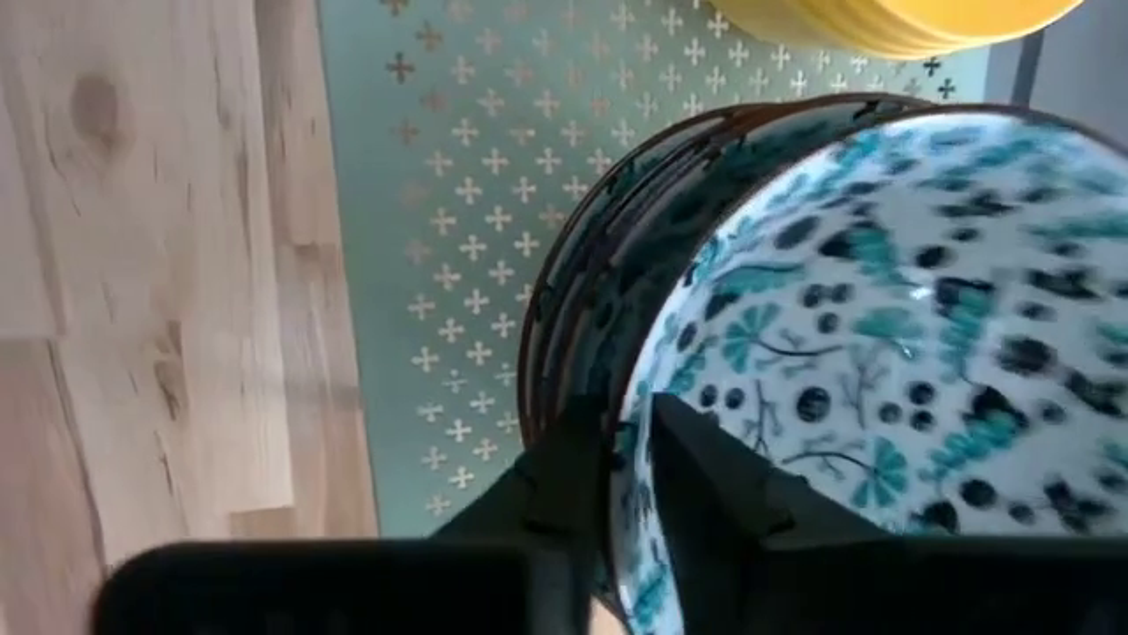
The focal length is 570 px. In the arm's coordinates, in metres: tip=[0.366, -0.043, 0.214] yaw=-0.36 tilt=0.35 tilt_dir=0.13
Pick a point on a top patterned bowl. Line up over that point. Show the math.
Top patterned bowl: pixel (882, 336)
Going straight down, the gripper lands at: (469, 276)
Offset right in the image ≈ 0.076 m
Offset up in the image ≈ 0.007 m (as if seen from straight overhead; perspective puts the point's pixel below the landing spot)
Image right, in the arm's axes = (cos(yaw), sin(yaw)) = (cos(-0.36), sin(-0.36)) = (0.936, -0.352)
Image up, in the arm's axes = (-sin(yaw), cos(yaw)) = (0.352, 0.936)
Move = offset right × image right + offset up × image up = 0.076 × (0.936, -0.352) + 0.007 × (0.352, 0.936) = (0.074, -0.020) m
Goal = tip + move = (0.366, -0.043) + (0.074, -0.020) = (0.440, -0.063) m
Length of the move = √(0.074² + (-0.020)²) = 0.077 m
Lined up before the move (within 0.02 m)? 0.077 ≥ 0.02, so no
